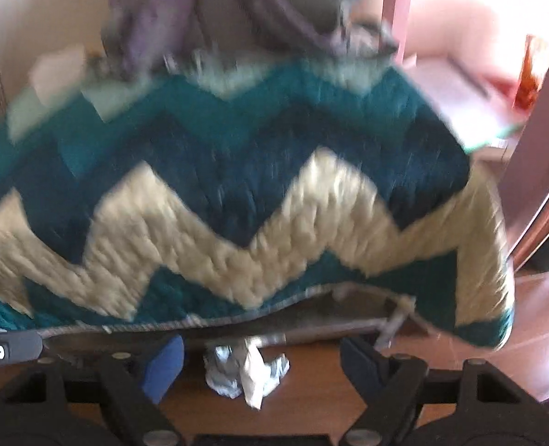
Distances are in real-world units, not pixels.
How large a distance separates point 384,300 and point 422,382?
42.3 cm

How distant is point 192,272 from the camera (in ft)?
0.956

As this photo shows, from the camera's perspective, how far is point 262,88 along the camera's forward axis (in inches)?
14.03

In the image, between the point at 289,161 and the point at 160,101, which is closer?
the point at 289,161

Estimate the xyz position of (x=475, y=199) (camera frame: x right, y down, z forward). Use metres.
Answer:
(0.177, -0.025, 0.265)

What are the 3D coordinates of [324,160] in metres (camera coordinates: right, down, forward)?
(0.039, -0.050, 0.268)

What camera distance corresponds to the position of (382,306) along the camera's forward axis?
47.1 cm

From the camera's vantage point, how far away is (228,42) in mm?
396

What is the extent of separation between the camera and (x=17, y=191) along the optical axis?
26.7 centimetres

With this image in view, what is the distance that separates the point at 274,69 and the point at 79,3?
448 mm

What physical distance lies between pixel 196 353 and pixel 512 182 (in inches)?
20.62

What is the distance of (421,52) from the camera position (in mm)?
630

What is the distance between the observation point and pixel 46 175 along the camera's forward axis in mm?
280

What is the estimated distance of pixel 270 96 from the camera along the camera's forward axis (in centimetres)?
34.3

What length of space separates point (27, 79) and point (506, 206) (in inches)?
34.38

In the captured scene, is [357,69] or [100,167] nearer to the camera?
[100,167]

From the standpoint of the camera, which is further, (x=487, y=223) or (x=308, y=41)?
(x=308, y=41)

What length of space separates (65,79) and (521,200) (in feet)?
2.162

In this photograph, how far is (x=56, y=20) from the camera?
0.483 m

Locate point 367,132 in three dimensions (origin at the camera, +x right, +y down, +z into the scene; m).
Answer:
(0.083, -0.083, 0.294)

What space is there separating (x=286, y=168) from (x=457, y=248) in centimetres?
18.4

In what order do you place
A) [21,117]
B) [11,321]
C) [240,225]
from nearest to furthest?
[240,225] → [11,321] → [21,117]

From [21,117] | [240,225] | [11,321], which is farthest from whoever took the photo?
[21,117]
